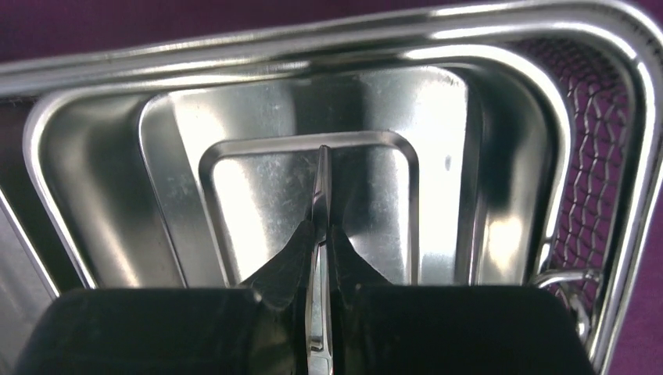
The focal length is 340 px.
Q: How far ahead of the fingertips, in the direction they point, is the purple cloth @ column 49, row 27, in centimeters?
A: Roughly 5.7 centimeters ahead of the tips.
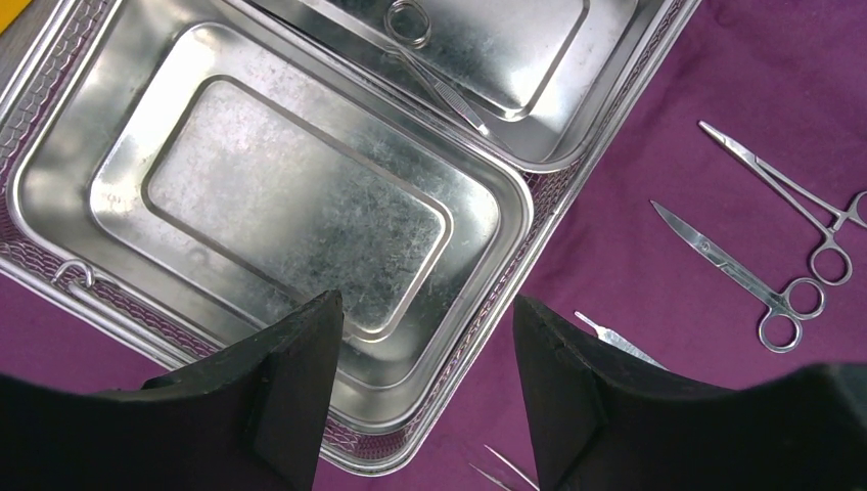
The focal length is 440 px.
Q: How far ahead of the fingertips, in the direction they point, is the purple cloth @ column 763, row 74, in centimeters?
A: Roughly 18.2 centimeters ahead of the tips.
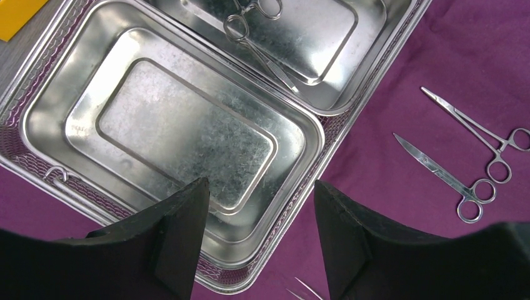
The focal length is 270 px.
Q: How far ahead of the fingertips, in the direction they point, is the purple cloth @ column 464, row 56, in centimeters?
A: Roughly 18.7 centimeters ahead of the tips.
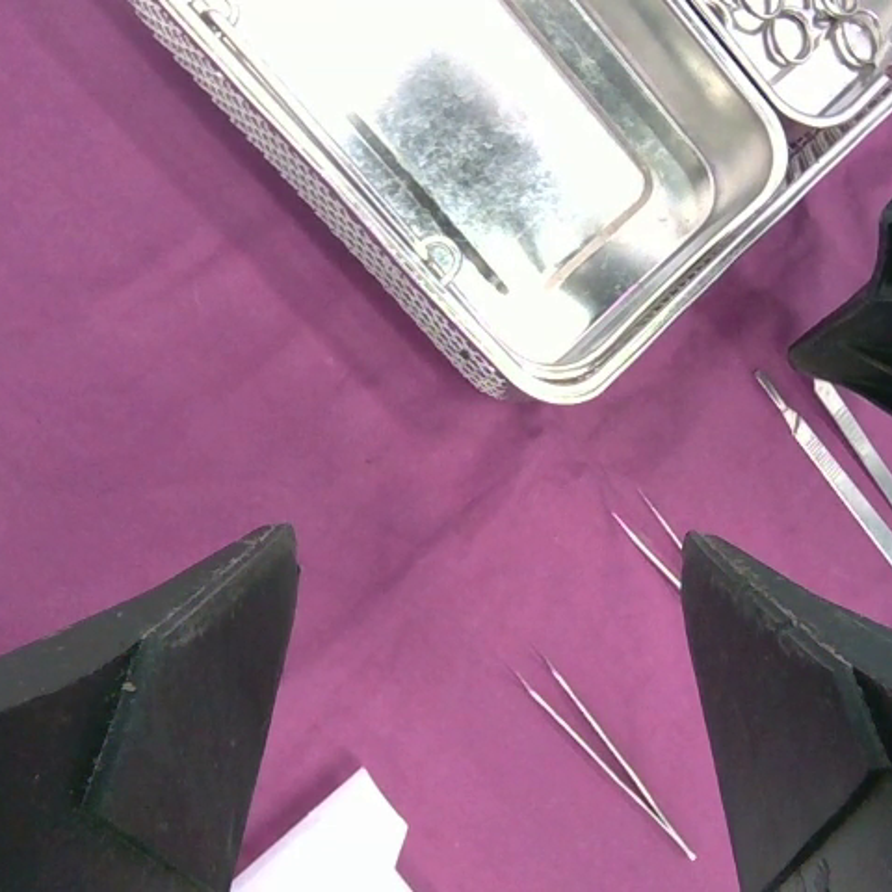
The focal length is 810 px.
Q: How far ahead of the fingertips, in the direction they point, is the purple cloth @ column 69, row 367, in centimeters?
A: Roughly 13.9 centimeters ahead of the tips.
